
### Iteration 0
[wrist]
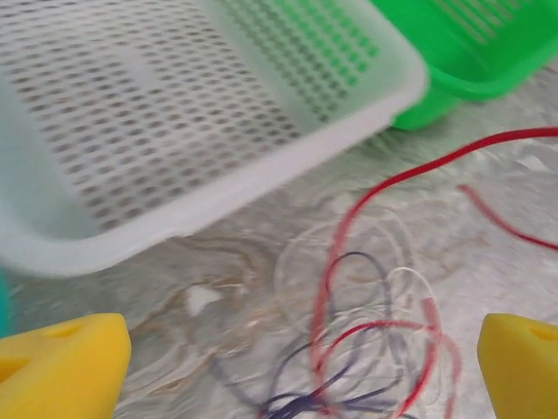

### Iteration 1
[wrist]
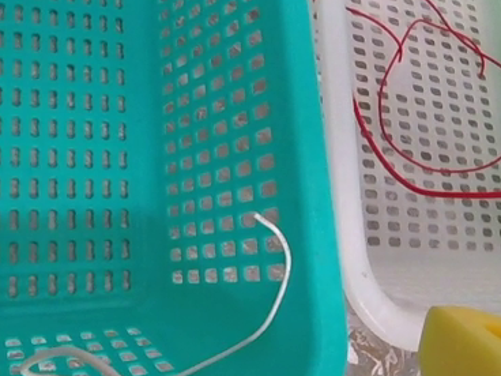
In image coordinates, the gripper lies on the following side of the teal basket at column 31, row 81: right.
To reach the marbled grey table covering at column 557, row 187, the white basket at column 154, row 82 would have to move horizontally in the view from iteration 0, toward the right.
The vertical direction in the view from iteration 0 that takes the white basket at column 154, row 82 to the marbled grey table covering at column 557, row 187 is down.
